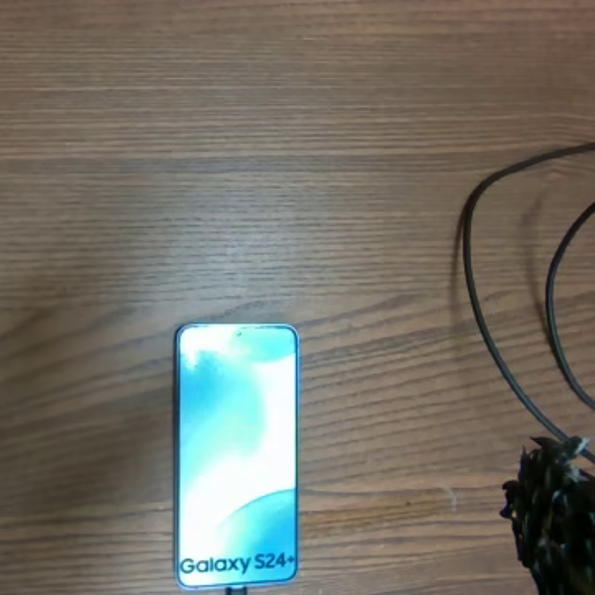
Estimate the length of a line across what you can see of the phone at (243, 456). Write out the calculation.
Actual size ≈ 7.4 cm
Edge pixels: (176, 456), (296, 456)
Apparent size = 296 - 176 = 120 px
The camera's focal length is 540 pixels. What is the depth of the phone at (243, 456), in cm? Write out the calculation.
Depth = focal length * actual size / apparent size = 540 * 7.4 / 120 = 33.3 cm
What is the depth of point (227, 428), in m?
0.327
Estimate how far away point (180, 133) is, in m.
0.338
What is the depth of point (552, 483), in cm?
8.7
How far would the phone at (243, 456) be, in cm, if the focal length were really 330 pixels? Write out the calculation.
Depth = focal length * actual size / apparent size = 330 * 7.4 / 120 = 20.4 cm
